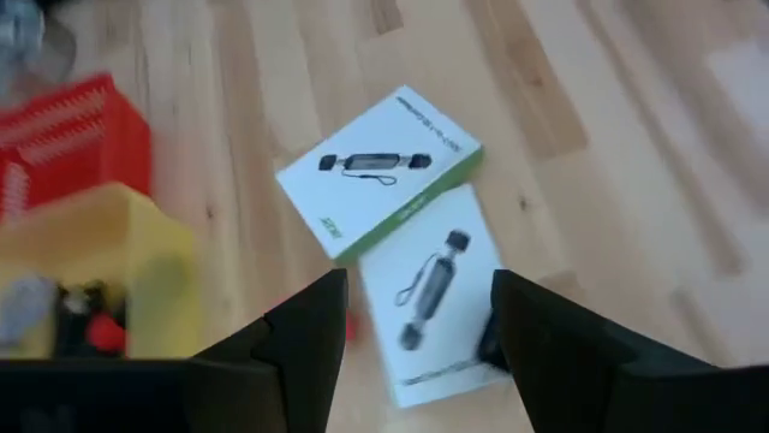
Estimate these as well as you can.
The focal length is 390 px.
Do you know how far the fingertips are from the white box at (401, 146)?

161 millimeters

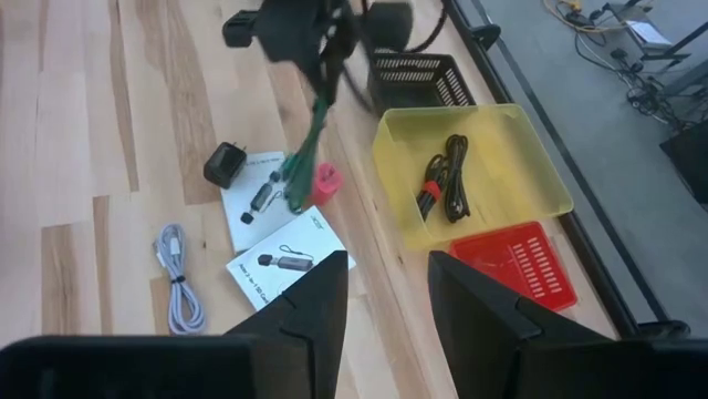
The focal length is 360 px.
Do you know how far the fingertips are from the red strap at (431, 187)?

386 millimeters

